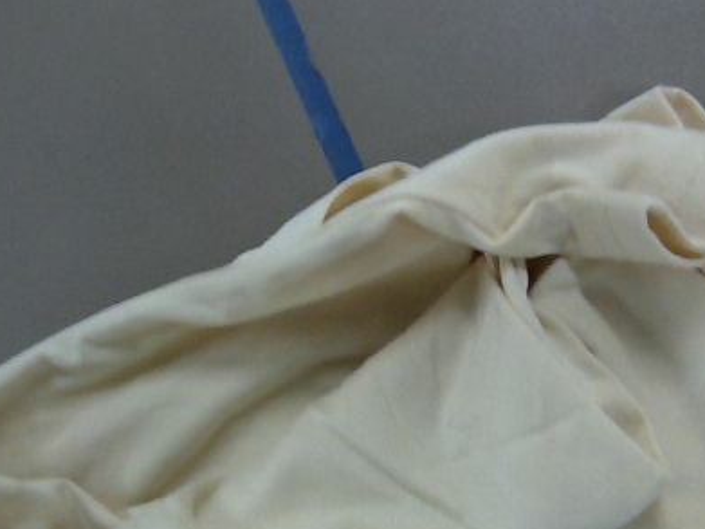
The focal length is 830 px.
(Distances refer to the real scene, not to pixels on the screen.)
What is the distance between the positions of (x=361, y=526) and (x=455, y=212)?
81mm

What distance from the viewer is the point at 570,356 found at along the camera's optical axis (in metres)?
0.21

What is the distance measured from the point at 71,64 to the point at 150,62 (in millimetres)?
31

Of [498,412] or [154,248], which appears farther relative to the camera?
[154,248]

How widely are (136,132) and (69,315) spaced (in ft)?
0.22

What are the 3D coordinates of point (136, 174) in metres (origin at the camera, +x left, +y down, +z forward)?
(0.074, -0.031, 0.288)

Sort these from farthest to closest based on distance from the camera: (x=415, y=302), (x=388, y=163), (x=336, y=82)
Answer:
(x=336, y=82), (x=388, y=163), (x=415, y=302)

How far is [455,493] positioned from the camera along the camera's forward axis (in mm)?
202

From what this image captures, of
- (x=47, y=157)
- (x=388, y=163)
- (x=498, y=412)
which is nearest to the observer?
(x=498, y=412)

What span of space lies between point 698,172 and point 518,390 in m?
0.07

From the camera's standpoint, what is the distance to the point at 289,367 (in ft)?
0.78

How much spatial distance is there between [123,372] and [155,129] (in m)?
0.09

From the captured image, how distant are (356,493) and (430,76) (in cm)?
13.4

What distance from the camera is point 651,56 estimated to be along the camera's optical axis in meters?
0.25

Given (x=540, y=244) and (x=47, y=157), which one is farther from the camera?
(x=47, y=157)

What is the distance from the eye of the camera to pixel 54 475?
246mm

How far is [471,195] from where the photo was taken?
0.686 ft

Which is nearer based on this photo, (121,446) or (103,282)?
(121,446)

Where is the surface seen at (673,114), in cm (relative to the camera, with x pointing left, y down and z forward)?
(-8.9, -4.1, 23.4)

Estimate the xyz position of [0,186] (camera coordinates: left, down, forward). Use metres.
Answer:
(0.126, -0.028, 0.301)

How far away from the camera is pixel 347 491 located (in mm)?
209

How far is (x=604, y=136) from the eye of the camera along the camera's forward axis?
219 mm

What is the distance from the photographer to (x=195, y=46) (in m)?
0.29
